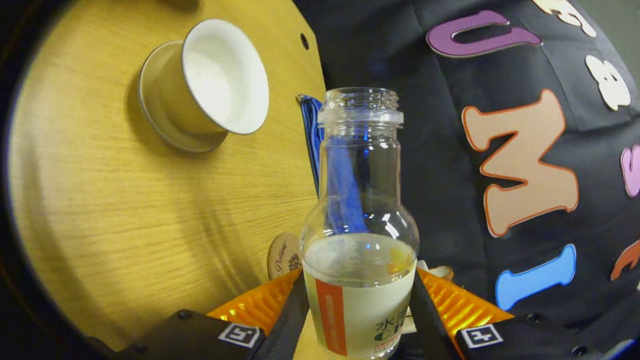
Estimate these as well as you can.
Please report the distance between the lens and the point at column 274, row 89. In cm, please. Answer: Roughly 39.0 centimetres.
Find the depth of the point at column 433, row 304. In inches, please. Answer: 3.6 inches, roughly.
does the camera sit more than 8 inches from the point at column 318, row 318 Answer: No
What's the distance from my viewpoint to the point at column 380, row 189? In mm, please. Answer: About 97 millimetres from the camera.
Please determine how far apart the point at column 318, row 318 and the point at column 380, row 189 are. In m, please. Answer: I'd say 0.089 metres.
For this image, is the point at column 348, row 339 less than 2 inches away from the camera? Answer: No
